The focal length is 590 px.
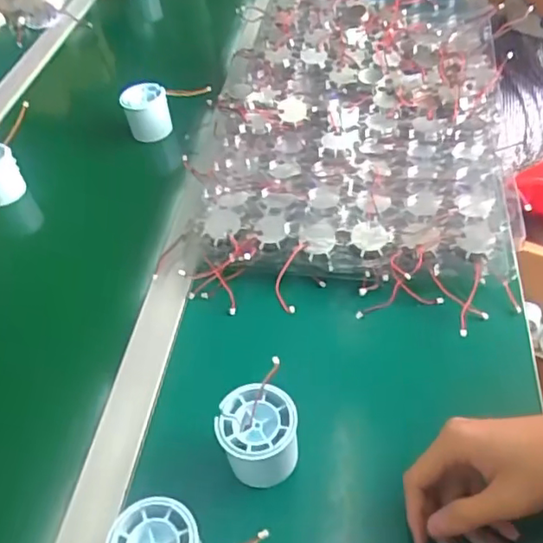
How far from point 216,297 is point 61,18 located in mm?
679

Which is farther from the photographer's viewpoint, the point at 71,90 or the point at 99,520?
the point at 71,90

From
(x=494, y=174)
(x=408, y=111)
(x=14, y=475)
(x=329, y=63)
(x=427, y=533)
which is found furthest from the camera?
(x=14, y=475)

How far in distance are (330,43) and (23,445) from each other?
715 mm

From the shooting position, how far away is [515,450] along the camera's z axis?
36.0 cm

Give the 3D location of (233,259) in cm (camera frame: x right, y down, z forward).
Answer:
(-3.4, -1.1, 53.6)

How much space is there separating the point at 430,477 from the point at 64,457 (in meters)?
0.715

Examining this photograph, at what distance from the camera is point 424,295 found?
52.4cm

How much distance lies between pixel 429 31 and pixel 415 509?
56.3cm

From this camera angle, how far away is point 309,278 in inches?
21.18

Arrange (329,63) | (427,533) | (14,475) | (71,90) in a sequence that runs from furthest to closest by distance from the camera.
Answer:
1. (71,90)
2. (14,475)
3. (329,63)
4. (427,533)

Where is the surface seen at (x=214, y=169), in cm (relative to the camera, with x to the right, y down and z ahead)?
(-5.7, -10.3, 59.3)

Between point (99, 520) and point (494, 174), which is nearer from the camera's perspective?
point (99, 520)

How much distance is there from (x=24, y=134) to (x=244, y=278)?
810mm

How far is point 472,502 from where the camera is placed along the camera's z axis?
1.195 ft

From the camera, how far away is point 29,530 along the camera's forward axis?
90.1cm

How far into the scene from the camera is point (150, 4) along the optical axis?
105.2 centimetres

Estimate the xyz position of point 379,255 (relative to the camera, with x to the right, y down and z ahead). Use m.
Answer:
(0.094, -0.014, 0.516)

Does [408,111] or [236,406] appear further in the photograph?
[408,111]

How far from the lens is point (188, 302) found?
1.800 feet

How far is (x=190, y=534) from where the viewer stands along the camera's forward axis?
14.22 inches

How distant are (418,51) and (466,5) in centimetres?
15.9

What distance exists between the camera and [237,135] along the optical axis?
0.620 m
